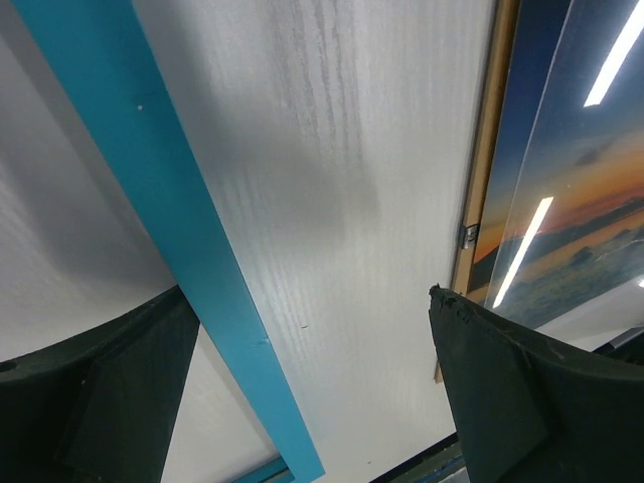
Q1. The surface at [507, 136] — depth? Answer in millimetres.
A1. Close to 169mm.

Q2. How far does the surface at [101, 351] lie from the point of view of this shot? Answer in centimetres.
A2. It's about 8cm away.

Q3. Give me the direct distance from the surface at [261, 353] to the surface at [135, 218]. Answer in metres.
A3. Just about 0.08m.

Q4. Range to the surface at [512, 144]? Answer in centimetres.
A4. I'd say 17cm.

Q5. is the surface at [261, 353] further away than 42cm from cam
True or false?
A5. False

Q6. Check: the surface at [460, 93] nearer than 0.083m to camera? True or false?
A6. False

